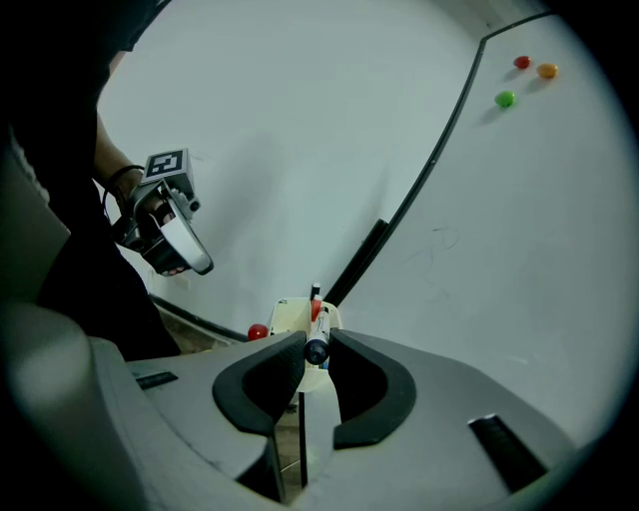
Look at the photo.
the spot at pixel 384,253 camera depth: 202 mm
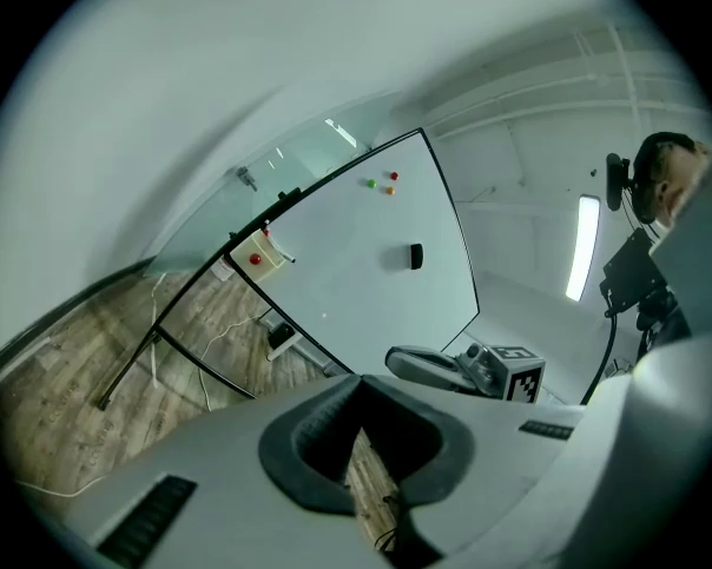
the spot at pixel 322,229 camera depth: 576 mm
